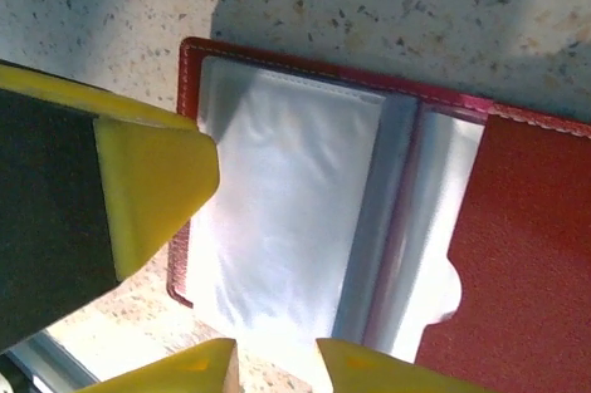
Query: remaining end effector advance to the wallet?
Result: 0.8 inches
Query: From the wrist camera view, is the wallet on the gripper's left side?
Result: No
